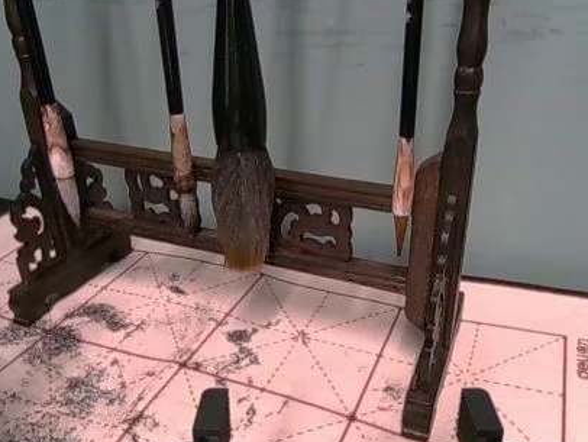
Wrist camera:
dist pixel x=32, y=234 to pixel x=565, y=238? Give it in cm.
Approximately 33.4 cm
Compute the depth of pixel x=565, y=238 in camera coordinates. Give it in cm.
Approximately 35.6 cm
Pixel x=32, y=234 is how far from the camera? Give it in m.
Approximately 0.357 m
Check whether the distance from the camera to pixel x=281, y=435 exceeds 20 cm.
Yes
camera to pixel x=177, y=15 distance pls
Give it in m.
Approximately 0.393 m
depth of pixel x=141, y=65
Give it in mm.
Approximately 422 mm
